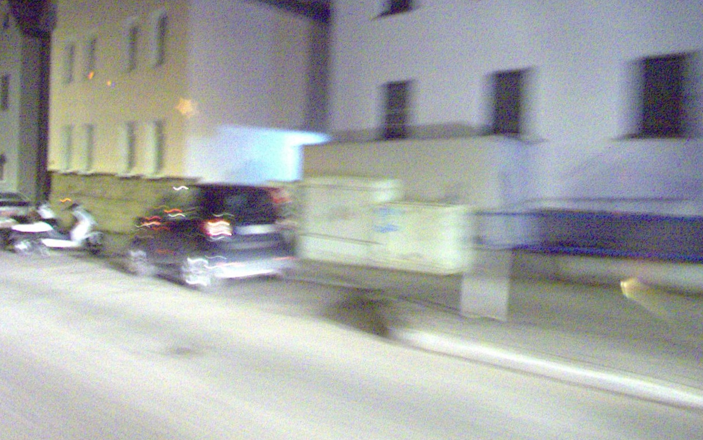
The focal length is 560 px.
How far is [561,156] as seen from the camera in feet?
35.7

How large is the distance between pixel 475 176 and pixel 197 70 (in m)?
8.61

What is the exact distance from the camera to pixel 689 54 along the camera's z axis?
9.67 metres

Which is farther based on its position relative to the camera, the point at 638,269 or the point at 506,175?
the point at 506,175

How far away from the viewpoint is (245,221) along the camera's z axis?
8214mm

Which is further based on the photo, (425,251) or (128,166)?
(128,166)

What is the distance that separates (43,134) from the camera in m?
23.5

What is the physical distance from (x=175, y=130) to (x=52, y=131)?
835cm

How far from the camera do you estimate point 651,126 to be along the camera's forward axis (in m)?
9.98

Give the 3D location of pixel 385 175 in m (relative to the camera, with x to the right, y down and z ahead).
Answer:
(0.68, -0.89, 11.42)

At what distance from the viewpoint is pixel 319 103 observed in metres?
18.5

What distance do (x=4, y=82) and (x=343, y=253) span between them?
69.3 ft

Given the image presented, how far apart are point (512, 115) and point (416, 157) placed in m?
2.49

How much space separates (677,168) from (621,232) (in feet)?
4.72

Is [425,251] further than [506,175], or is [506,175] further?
[506,175]

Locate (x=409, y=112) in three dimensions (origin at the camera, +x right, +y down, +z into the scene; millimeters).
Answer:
(1414, -2531, 13433)

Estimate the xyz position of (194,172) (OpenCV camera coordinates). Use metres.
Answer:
(-4.22, -1.24, 15.10)

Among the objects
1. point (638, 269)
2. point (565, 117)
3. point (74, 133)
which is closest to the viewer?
point (638, 269)

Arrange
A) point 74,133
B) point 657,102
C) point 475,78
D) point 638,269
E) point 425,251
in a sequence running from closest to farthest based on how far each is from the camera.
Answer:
point 638,269 < point 425,251 < point 657,102 < point 475,78 < point 74,133

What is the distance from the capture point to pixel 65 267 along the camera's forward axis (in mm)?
10513

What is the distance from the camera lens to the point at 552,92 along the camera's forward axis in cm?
1093

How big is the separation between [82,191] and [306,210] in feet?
38.0

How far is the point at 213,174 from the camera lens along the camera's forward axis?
51.1ft
